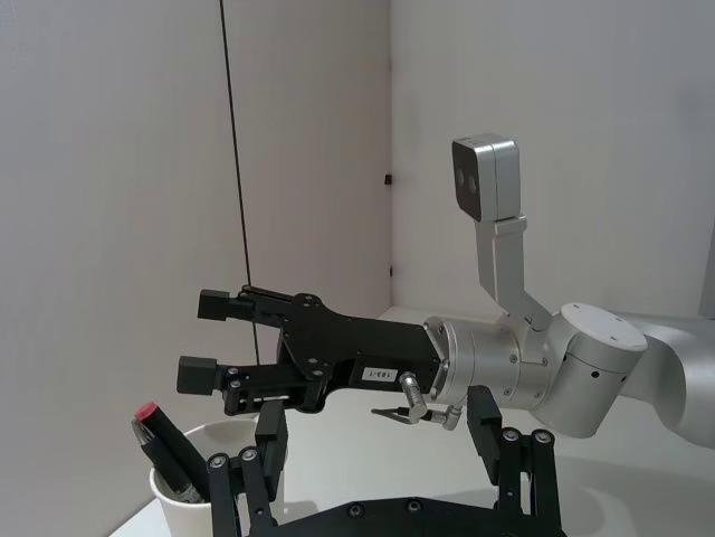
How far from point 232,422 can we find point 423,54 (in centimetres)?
63.3

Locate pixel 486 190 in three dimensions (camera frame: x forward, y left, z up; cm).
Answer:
(23.6, -6.8, 3.8)

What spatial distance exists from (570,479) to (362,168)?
20.04 inches

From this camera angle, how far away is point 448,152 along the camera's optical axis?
0.74 m

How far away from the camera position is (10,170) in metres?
0.29

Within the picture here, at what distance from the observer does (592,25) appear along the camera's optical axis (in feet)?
1.99

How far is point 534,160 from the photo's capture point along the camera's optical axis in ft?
2.26

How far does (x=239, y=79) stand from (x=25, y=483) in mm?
396

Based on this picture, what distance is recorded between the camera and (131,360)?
1.239 ft

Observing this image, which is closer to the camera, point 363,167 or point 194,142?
point 194,142

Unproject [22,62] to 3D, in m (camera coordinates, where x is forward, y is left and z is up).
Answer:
(0.289, 0.223, 0.132)

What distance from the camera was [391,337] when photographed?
0.28 m

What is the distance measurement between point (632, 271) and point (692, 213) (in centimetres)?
11.2

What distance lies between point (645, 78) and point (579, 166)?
0.452 feet

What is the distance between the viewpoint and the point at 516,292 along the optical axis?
10.67 inches

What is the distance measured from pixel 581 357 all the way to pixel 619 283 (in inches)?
18.95

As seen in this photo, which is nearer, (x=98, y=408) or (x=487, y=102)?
(x=98, y=408)

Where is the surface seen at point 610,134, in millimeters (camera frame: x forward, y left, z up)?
(635, -365, 185)

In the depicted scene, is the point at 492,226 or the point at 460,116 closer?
the point at 492,226

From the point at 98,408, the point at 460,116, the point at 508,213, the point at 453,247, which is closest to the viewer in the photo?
the point at 508,213

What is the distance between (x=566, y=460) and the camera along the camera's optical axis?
1.466 ft

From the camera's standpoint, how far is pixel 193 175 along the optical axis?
0.42 meters

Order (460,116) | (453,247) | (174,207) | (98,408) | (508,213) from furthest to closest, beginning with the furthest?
(453,247)
(460,116)
(174,207)
(98,408)
(508,213)
